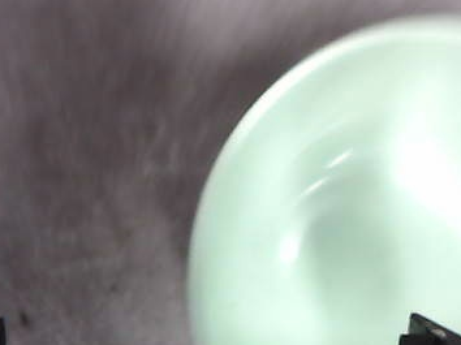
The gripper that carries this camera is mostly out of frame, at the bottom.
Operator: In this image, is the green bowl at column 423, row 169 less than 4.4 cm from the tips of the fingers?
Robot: No
